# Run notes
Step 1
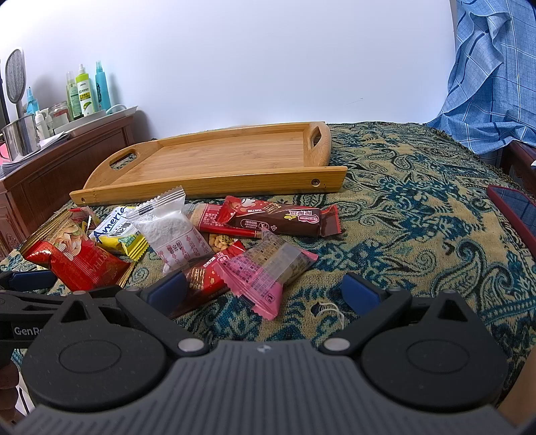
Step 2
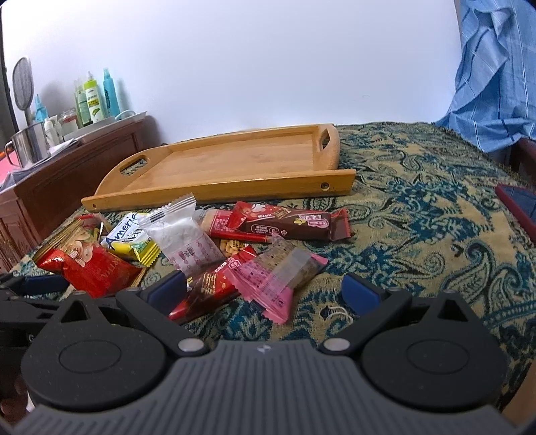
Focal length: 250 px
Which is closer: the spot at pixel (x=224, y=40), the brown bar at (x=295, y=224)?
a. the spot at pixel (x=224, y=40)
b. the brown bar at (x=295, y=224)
b. the brown bar at (x=295, y=224)
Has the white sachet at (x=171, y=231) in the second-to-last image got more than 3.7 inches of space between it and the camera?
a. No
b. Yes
b. Yes
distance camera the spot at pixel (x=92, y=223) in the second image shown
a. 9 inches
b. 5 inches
a. 9 inches
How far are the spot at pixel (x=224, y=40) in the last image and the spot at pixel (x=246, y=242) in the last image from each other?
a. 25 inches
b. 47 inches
a. 25 inches
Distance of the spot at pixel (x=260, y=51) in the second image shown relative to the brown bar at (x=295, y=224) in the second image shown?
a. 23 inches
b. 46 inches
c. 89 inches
a. 23 inches
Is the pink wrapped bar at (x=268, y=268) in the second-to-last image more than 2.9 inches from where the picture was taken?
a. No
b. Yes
b. Yes
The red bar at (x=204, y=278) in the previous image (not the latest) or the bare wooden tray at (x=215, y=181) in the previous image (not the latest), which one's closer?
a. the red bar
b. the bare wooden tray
a. the red bar
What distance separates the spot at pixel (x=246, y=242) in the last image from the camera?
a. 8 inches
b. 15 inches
a. 8 inches
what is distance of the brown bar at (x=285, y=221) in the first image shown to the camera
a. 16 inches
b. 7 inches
b. 7 inches
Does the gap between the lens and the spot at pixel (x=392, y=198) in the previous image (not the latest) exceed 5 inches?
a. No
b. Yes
b. Yes
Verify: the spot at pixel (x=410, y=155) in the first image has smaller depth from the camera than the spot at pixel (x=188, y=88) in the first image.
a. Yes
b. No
a. Yes
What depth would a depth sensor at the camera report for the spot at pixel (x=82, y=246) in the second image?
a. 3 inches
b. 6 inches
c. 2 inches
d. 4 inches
b. 6 inches
